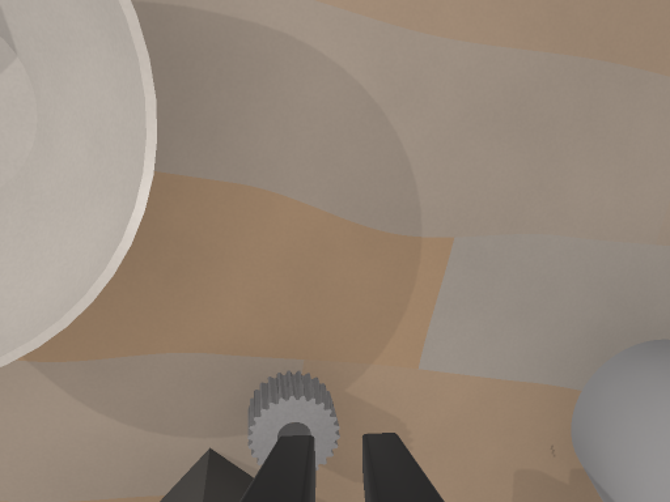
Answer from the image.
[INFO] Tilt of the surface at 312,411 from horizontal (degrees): 1
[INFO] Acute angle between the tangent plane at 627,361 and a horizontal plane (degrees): 80
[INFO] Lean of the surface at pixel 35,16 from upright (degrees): 48
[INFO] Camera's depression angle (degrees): 73
